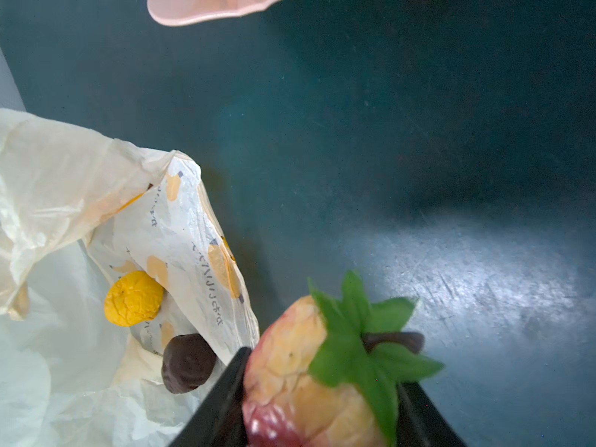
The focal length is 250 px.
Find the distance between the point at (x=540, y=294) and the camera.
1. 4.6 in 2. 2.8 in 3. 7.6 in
1
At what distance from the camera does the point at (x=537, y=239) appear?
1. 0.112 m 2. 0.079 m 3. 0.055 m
1
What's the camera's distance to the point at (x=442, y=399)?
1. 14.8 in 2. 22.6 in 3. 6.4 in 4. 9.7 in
3
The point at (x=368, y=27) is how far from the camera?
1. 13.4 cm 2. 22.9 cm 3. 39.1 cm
1
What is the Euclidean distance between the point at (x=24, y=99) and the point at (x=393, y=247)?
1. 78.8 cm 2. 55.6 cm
1
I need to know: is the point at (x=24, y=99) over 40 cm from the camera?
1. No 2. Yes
2
